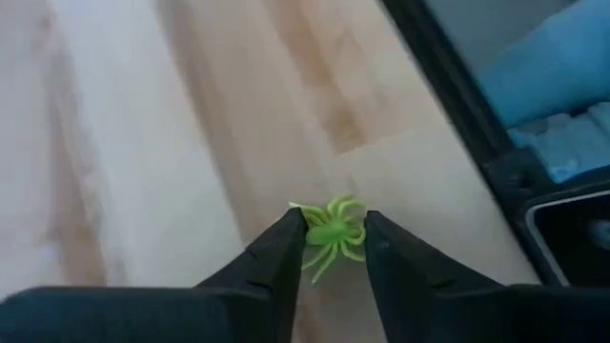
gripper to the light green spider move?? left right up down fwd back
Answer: right: 0mm, then down: 1mm, then back: 2mm
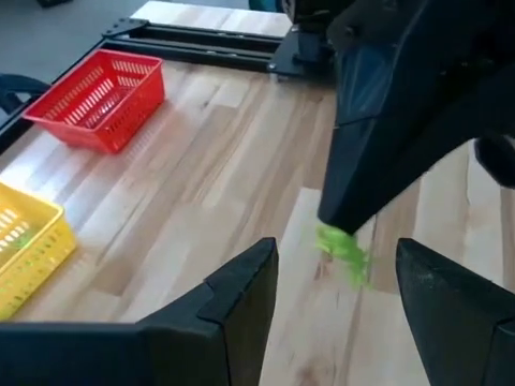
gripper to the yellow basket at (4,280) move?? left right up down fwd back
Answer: left: 278mm, then down: 118mm, then forward: 161mm
